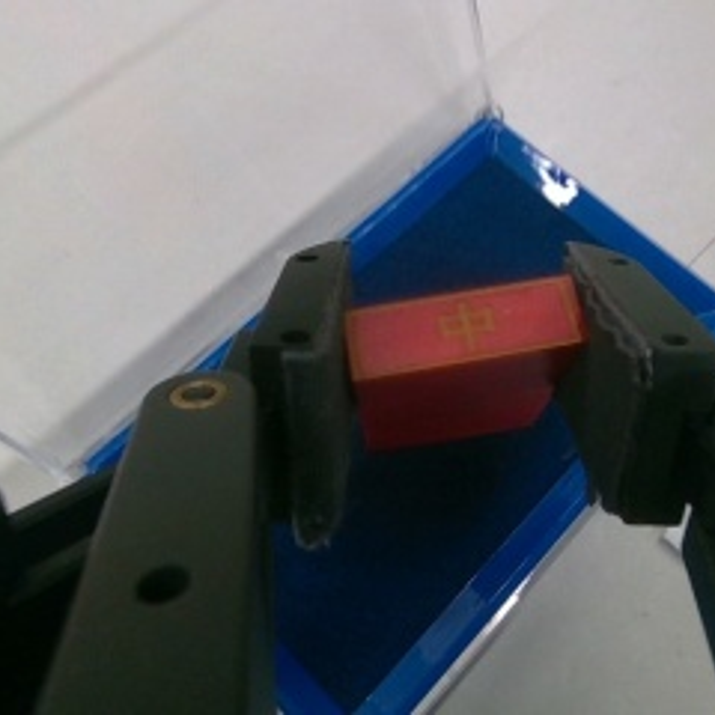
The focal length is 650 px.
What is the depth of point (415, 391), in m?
0.10
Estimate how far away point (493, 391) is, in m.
0.11
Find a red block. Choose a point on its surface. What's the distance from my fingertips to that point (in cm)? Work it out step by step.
Where the fingertips would meet: pixel (439, 329), depth ≈ 10.8 cm
Red block: pixel (460, 356), depth ≈ 9.4 cm
Forward = object depth − fingertip depth = 9.4 − 10.8 = -1.4 cm
Right of the fingertips ≈ 0.2 cm
Down from the fingertips ≈ 0.4 cm
Straight-line distance = √(forward² + right² + down²) = √((-1.4)² + 0.2² + 0.4²) = 1.5 cm
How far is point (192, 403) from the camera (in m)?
0.07
